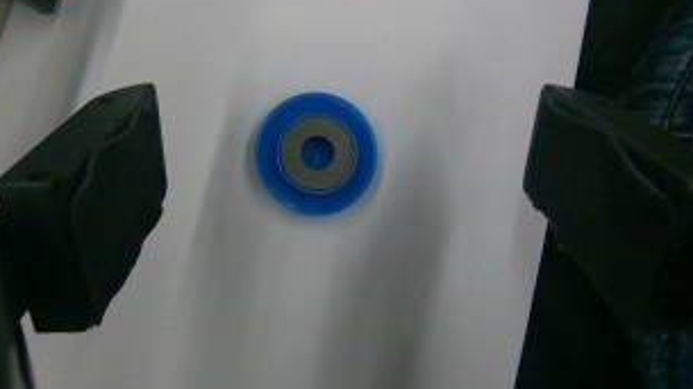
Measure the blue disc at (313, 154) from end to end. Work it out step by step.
Physical size ≈ 2.9 cm
Edges: (255, 154), (376, 154)
Apparent size = 376 - 255 = 121 px
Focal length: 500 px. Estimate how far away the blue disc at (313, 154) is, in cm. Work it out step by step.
Distance = focal length * physical size / apparent size = 500 * 2.9 / 121 = 12.0 cm
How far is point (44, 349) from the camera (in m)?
0.114
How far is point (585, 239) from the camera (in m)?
0.082
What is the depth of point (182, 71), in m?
0.125
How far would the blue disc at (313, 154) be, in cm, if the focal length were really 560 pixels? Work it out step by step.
Distance = focal length * physical size / apparent size = 560 * 2.9 / 121 = 13.4 cm
